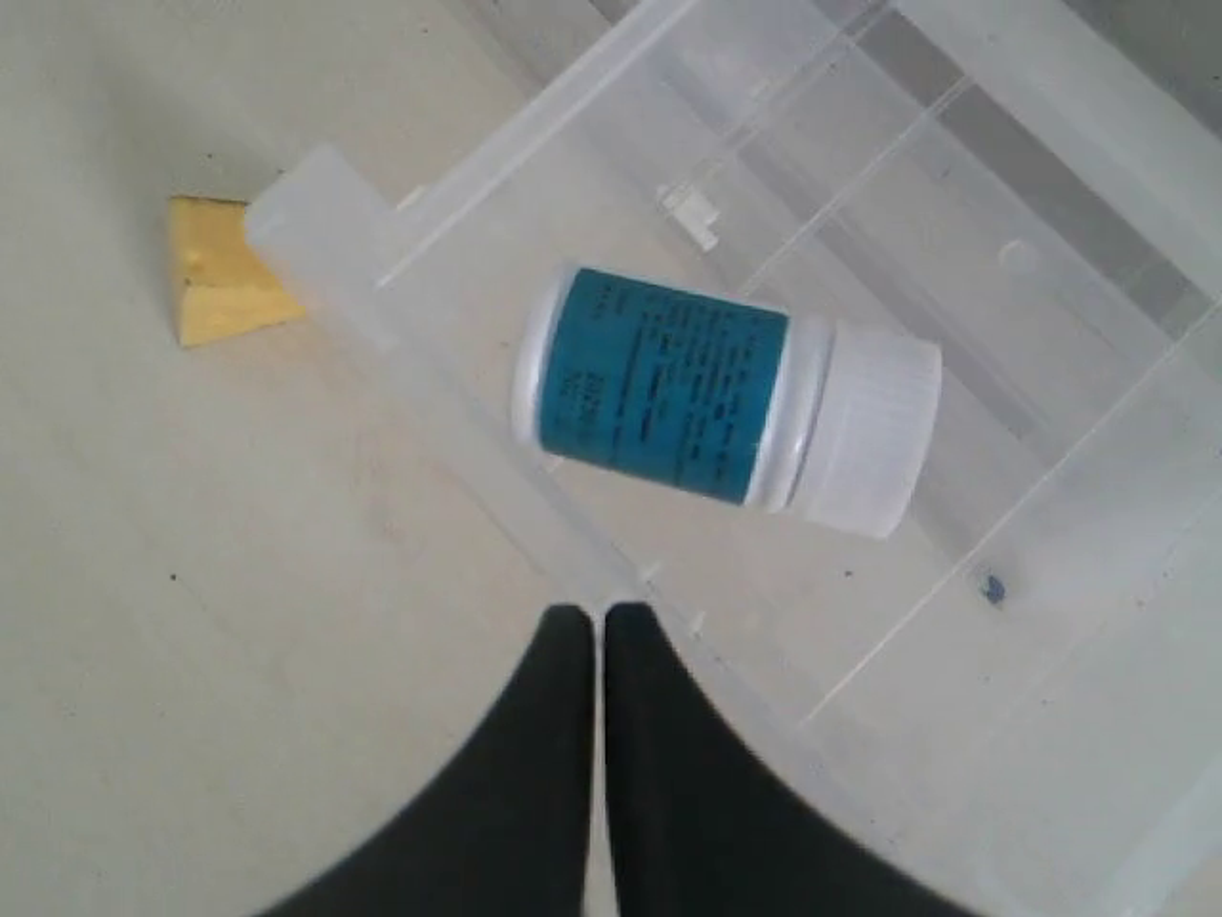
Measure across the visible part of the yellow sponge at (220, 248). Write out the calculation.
Real span ~ 5.0 cm
Edge pixels: (207, 199), (244, 334)
Apparent span = sqrt((244 - 207)**2 + (334 - 199)**2) = 140 px
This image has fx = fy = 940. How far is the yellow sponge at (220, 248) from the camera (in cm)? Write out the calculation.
Distance from the camera = focal length * real span / apparent span = 940 * 5.0 / 140 = 33.6 cm
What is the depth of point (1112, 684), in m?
0.327
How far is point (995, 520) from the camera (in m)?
0.329
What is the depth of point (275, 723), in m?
0.310
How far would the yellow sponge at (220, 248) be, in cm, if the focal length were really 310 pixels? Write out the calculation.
Distance from the camera = focal length * real span / apparent span = 310 * 5.0 / 140 = 11.1 cm
